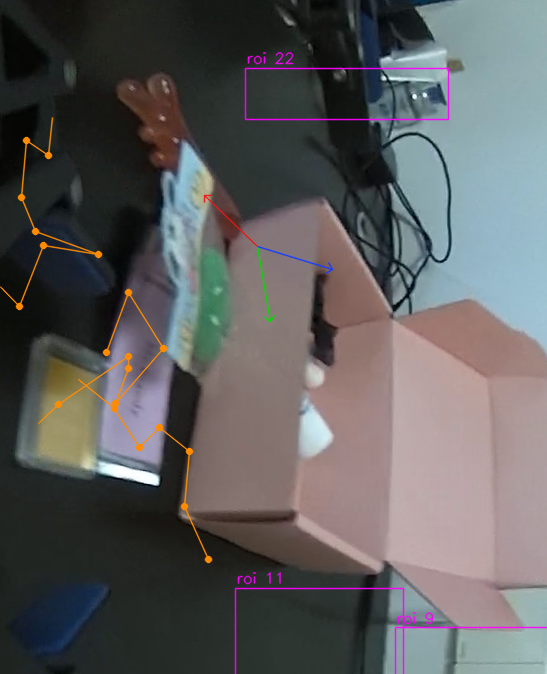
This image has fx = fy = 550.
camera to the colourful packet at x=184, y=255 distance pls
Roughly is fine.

Around 7 inches.

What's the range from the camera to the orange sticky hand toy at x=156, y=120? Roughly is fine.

Around 10 inches.

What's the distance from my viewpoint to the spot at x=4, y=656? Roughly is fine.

Around 2 inches.

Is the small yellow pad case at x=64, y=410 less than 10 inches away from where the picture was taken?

Yep.

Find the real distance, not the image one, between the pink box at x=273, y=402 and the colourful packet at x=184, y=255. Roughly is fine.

Around 3 inches.

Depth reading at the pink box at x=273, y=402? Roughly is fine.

Around 9 inches.

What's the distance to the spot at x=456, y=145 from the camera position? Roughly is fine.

Around 28 inches.

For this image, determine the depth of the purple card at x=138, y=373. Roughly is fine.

Around 8 inches.

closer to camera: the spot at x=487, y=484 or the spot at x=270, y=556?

The spot at x=270, y=556.

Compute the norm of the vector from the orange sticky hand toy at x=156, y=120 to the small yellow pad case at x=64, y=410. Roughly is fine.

Around 6 inches.

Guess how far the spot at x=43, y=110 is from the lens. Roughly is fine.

Around 3 inches.

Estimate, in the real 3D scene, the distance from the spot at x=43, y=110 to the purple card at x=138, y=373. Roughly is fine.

Around 6 inches.

